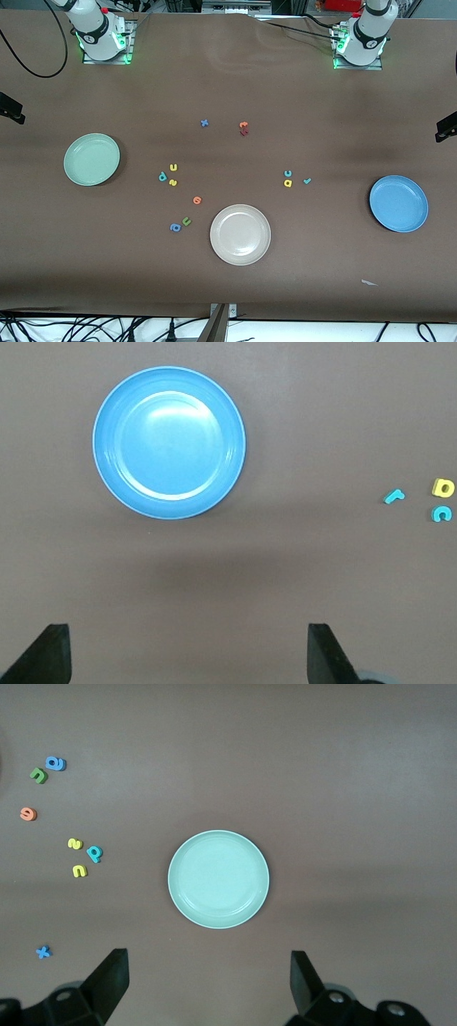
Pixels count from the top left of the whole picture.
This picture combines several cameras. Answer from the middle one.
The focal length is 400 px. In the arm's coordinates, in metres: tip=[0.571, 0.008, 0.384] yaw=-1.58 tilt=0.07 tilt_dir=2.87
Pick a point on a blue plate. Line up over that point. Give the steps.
Blue plate: pixel (170, 443)
Where the gripper would land: (213, 483)
Gap right in the image ≈ -0.056 m
Gap up in the image ≈ 0.053 m
Image right, in the arm's axes = (cos(yaw), sin(yaw)) = (cos(-1.58), sin(-1.58)) = (-0.009, -1.000)
Image up, in the arm's axes = (-sin(yaw), cos(yaw)) = (1.000, -0.009)
Move = gap right × image right + gap up × image up = -0.056 × (-0.009, -1.000) + 0.053 × (1.000, -0.009) = (0.054, 0.056) m
New position = tip + move = (0.571, 0.008) + (0.054, 0.056) = (0.625, 0.064) m
Distance to move = √(0.054² + 0.056²) = 0.078 m
Already lined up (within 0.02 m)? 0.078 ≥ 0.02, so no
